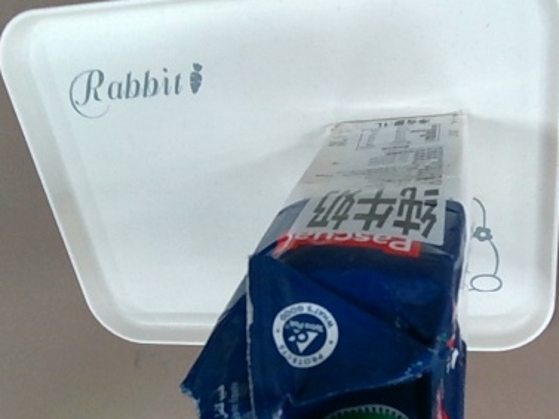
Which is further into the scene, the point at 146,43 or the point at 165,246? The point at 165,246
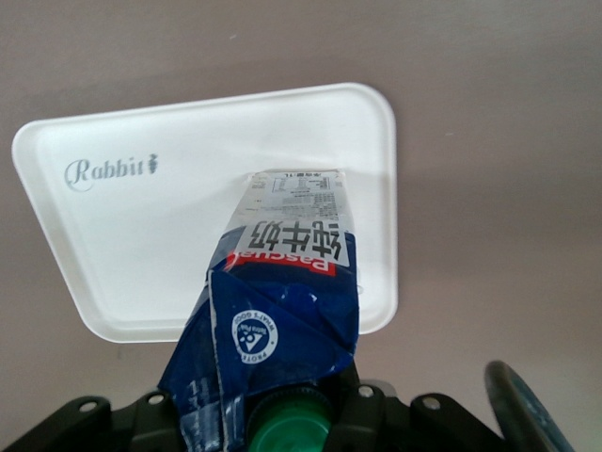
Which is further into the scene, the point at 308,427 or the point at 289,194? The point at 289,194
